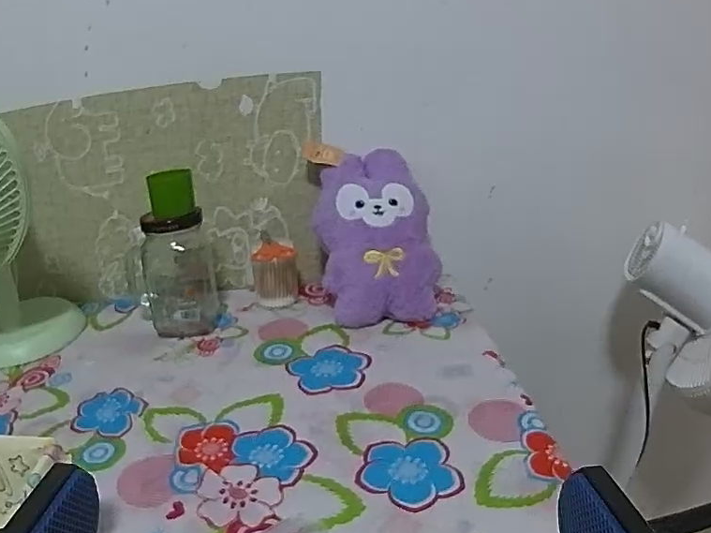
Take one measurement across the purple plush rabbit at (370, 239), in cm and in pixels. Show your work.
True size: about 12.2 cm
Opposite edges: (325, 247), (427, 231)
Apparent size = sqrt((427 - 325)^2 + (247 - 231)^2) = 103 px
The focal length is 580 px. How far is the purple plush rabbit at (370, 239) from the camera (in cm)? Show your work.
Distance = focal length * true size / apparent size = 580 * 12.2 / 103 = 68.7 cm
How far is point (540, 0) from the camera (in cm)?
65.6
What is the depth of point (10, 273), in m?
0.647
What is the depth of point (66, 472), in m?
0.101
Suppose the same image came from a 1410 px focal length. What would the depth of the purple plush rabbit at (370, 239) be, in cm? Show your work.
Distance = focal length * true size / apparent size = 1410 * 12.2 / 103 = 167.0 cm
